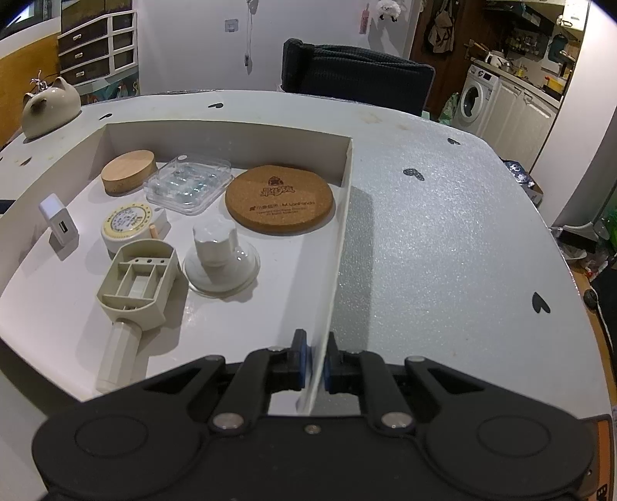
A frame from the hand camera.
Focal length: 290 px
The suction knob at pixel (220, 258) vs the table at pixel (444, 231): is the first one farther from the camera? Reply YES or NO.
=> NO
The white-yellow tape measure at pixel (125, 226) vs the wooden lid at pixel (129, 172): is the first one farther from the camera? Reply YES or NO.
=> NO
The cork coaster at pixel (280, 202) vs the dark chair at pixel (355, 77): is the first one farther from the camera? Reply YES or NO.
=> NO
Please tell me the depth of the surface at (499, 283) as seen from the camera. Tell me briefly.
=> The range from the camera to the surface at (499, 283) is 22.2 cm.
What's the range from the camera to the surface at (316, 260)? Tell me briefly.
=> Measured from the camera, the surface at (316, 260) is 21.3 cm away.
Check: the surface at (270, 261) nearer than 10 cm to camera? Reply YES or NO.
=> NO
